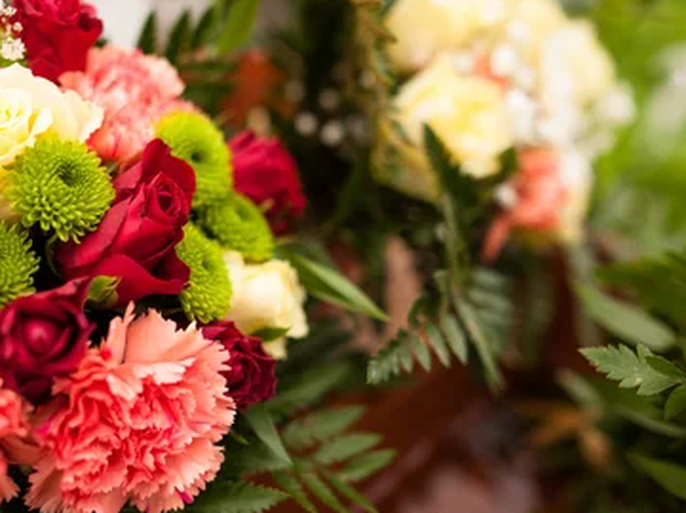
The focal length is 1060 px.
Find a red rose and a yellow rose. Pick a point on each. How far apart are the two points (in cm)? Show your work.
Red rose: at (139, 230), depth ≈ 33.3 cm
Yellow rose: at (0, 133), depth ≈ 33.0 cm
Difference in the image plane ≈ 5.2 cm
Depth difference = 33.3 − 33.0 = 0.3 cm
Straight-line distance = √(difference in the image plane² + depth difference²) = √(5.2² + 0.3²) = 5.2 cm
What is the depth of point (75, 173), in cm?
33.7
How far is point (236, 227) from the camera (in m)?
0.39
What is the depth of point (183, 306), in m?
0.36
